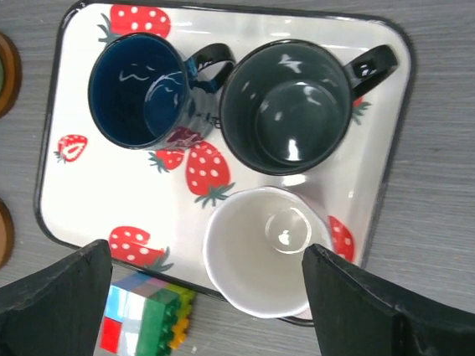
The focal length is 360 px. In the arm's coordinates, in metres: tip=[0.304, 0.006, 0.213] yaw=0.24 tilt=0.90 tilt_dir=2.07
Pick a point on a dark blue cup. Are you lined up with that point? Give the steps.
Dark blue cup: pixel (150, 91)
Going straight down, the gripper lands at: (273, 221)
Offset right in the picture ≈ -0.117 m
Offset up in the picture ≈ 0.125 m
Picture right, in the arm's axes = (cos(yaw), sin(yaw)) = (cos(0.24), sin(0.24)) = (0.971, 0.238)
Picture up, in the arm's axes = (-sin(yaw), cos(yaw)) = (-0.238, 0.971)
Move = offset right * picture right + offset up * picture up = -0.117 * (0.971, 0.238) + 0.125 * (-0.238, 0.971) = (-0.143, 0.094) m
New position = tip + move = (0.304, 0.006) + (-0.143, 0.094) = (0.161, 0.100) m
Length of the move = sqrt((-0.143)^2 + 0.094^2) = 0.171 m
Lined up (within 0.02 m)? 0.171 >= 0.02, so no
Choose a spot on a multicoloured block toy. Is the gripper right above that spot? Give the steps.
Multicoloured block toy: pixel (147, 307)
Going straight down, the gripper lands at: (273, 221)
Offset right in the picture ≈ -0.104 m
Offset up in the picture ≈ -0.074 m
Picture right, in the arm's axes = (cos(yaw), sin(yaw)) = (cos(0.24), sin(0.24)) = (0.971, 0.238)
Picture up, in the arm's axes = (-sin(yaw), cos(yaw)) = (-0.238, 0.971)
Move = offset right * picture right + offset up * picture up = -0.104 * (0.971, 0.238) + (-0.074) * (-0.238, 0.971) = (-0.083, -0.097) m
New position = tip + move = (0.304, 0.006) + (-0.083, -0.097) = (0.221, -0.091) m
Length of the move = sqrt((-0.083)^2 + (-0.097)^2) = 0.128 m
Lined up (within 0.02 m)? 0.128 >= 0.02, so no
